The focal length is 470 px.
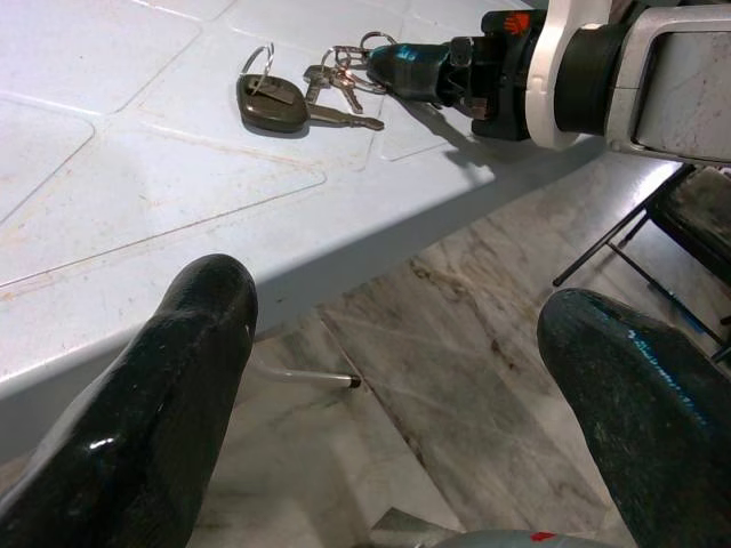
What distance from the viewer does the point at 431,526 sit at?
2.774 feet

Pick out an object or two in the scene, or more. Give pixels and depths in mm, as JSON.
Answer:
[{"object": "keys", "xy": [307, 98], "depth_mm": 238}]

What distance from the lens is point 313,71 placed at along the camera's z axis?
0.257m

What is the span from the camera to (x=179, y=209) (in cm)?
16.8

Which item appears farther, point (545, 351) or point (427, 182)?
point (427, 182)

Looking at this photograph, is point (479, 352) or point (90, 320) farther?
point (479, 352)

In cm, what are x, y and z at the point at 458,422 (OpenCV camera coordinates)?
(18.3, 31.0, 96.9)

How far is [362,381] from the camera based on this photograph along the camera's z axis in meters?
0.955

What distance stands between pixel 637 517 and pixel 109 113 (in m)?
0.215

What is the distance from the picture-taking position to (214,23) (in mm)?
258

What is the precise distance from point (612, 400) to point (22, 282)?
0.153 m

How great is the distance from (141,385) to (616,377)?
72 millimetres

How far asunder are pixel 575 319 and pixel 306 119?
0.559ft

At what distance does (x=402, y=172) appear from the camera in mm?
226

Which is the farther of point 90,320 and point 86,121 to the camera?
point 86,121

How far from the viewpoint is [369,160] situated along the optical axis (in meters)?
0.224

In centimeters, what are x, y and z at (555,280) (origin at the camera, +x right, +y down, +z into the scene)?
(53.5, 1.6, 134.3)

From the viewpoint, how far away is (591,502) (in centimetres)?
96.1
